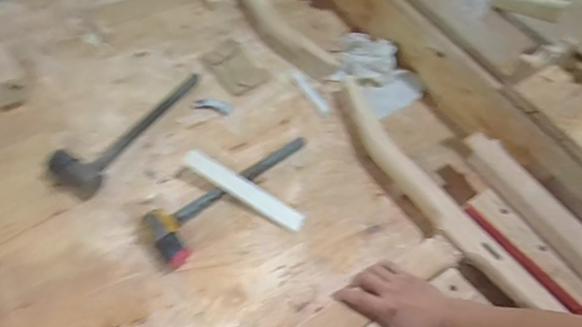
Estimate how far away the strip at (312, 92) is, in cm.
88.9
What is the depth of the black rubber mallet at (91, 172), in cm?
74.9
